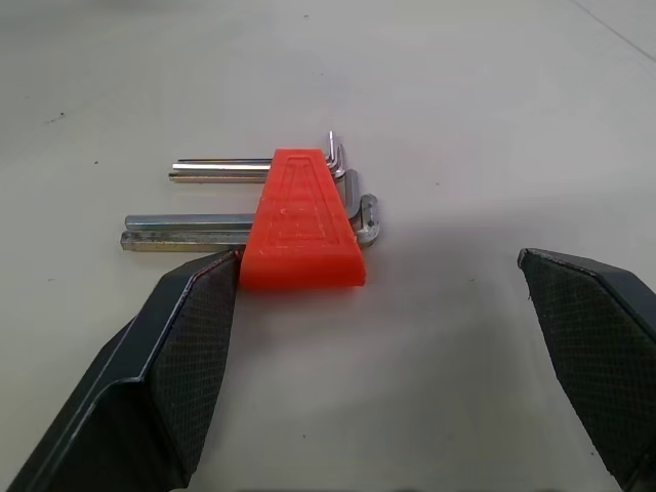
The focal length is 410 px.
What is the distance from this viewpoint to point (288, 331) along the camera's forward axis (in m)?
0.09

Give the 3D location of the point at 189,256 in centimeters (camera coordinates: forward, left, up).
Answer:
(10.5, 3.5, -0.3)

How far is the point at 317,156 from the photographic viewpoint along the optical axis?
11.4 cm

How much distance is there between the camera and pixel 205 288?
7.8 centimetres

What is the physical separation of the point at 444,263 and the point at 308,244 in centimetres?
3.7

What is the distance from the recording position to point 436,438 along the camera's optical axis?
80 millimetres

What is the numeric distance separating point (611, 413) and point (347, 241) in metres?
0.06

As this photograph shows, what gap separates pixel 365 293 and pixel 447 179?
1.81 inches

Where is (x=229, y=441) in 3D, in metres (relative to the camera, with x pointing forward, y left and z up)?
(0.080, 0.019, -0.039)

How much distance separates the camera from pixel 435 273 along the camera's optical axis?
0.10m

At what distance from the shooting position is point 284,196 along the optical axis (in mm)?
102

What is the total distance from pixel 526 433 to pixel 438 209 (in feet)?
0.19

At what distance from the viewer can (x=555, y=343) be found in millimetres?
84

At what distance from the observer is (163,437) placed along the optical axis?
61mm

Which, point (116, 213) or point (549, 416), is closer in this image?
point (549, 416)

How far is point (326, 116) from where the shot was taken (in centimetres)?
13.7

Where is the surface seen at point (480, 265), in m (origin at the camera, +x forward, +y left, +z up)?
(0.104, -0.040, -0.006)

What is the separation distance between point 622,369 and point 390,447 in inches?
1.70

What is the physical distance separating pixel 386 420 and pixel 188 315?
45 millimetres

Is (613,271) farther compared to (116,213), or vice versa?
(116,213)
